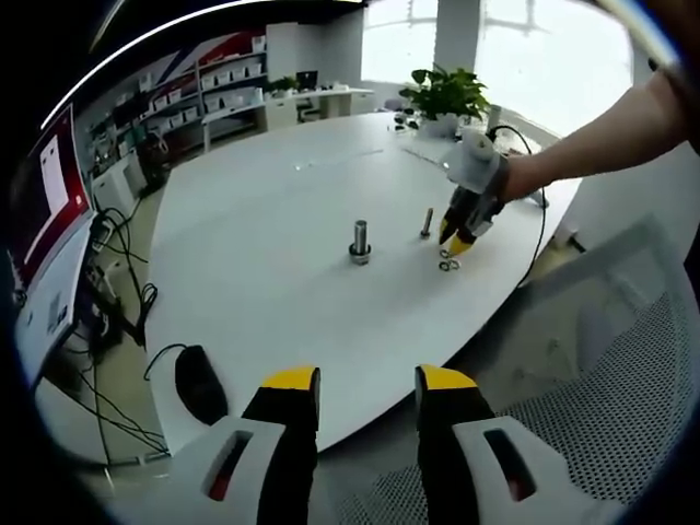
[request] how far apart the black mouse at (197, 383) and the bolt at (427, 222)
In millimetres, please. Answer in JSON.
[reply] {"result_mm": 418}
[request] how far apart the spot at (230, 339) and the potted plant at (446, 96)
In millimetres, please. Answer in JSON.
[reply] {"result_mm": 1086}
[request] how far apart the spot at (185, 396) and the spot at (255, 356)
In millimetres, please. Answer in JSON.
[reply] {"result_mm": 114}
[request] how far apart the spot at (382, 154) and the spot at (505, 111)
In millimetres, please. Answer in JSON.
[reply] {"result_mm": 2253}
[request] how far apart the spot at (220, 416) and the spot at (313, 380)
In millimetres, please. Answer in JSON.
[reply] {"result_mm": 213}
